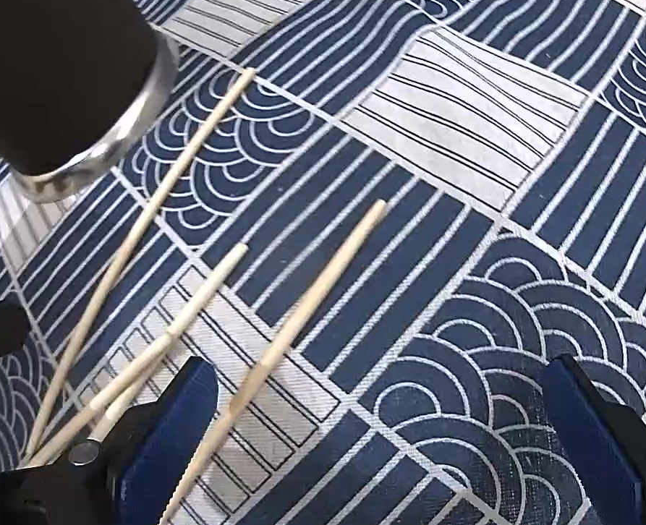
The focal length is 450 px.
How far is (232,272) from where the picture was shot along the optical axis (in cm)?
15.1

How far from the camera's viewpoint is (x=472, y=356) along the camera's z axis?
0.12 meters

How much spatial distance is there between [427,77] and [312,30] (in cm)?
6.6

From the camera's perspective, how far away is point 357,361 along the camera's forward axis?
5.12 inches

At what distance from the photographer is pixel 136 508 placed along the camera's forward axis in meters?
0.07

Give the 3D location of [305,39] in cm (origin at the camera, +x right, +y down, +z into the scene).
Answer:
(-1.0, -10.4, 19.1)

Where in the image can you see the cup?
(6, 14)

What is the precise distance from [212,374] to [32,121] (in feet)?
0.46

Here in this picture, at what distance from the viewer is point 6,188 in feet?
0.69

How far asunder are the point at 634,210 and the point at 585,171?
2.3 cm

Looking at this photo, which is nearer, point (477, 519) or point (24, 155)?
point (477, 519)

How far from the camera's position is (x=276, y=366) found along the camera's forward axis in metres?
0.14

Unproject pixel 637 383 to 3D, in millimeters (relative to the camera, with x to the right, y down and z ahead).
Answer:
(92, 38, 105)

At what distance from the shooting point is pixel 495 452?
4.32 inches

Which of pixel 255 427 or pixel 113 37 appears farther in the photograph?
pixel 113 37

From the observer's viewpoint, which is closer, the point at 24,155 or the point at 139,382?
the point at 139,382

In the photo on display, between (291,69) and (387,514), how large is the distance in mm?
176

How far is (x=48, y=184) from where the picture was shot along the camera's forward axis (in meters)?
0.19
